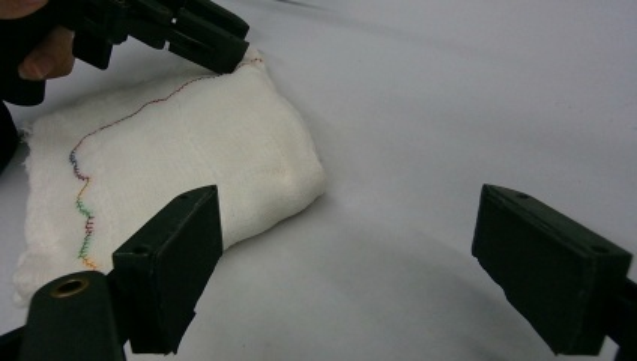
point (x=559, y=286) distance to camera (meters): 0.066
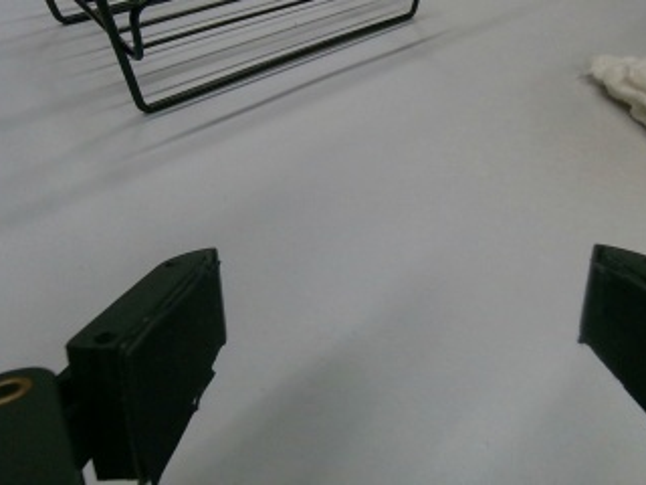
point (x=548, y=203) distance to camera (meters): 0.198
